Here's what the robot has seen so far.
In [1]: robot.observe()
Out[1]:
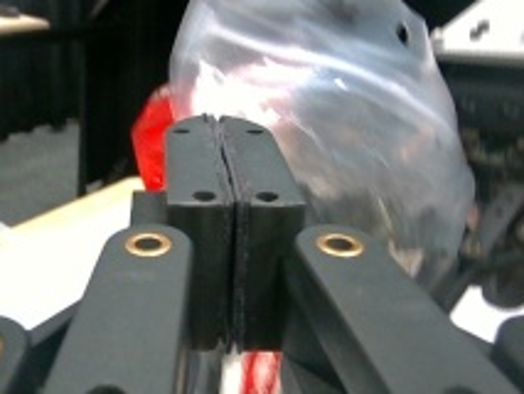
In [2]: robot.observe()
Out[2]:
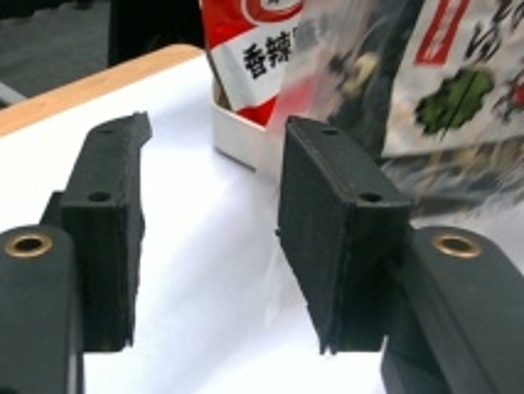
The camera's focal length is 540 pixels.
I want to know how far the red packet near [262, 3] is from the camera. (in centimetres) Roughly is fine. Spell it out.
Forty-two centimetres.
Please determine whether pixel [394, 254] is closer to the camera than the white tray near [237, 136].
Yes.
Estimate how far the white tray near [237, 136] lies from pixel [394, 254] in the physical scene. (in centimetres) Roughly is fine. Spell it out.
Thirty-eight centimetres.
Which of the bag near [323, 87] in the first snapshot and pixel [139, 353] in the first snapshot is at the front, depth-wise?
Pixel [139, 353] in the first snapshot.
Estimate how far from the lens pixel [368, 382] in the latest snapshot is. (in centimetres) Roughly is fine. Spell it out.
Thirty-two centimetres.
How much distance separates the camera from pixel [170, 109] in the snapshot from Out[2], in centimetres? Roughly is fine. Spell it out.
Fifty-five centimetres.
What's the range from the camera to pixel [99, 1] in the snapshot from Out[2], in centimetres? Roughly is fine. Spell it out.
Two hundred seventy-two centimetres.
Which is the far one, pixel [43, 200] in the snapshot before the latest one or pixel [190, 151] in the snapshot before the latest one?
Pixel [43, 200] in the snapshot before the latest one.
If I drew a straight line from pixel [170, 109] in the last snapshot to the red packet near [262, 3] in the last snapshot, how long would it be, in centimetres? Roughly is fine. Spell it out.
Seventeen centimetres.
